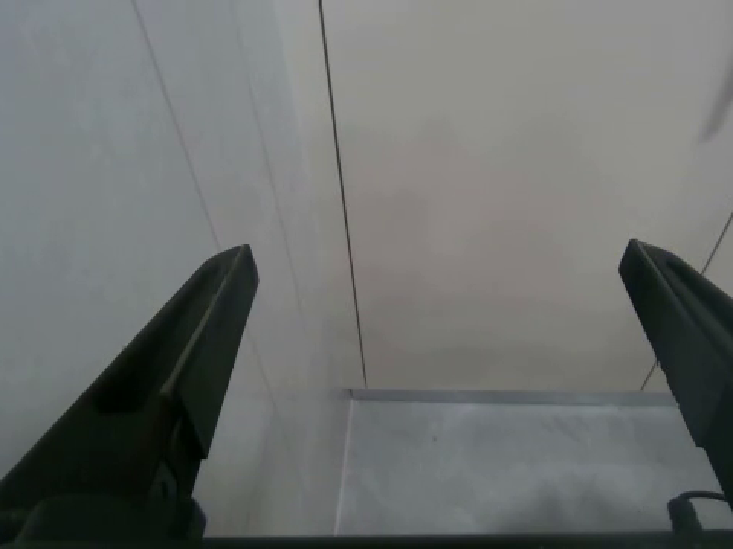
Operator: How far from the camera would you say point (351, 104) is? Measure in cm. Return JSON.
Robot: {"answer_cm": 41.3}
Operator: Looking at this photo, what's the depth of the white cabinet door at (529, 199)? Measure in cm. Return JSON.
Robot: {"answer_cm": 47.1}
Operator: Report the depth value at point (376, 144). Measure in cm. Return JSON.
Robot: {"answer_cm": 43.7}
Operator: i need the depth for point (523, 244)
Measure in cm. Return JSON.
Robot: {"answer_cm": 51.1}
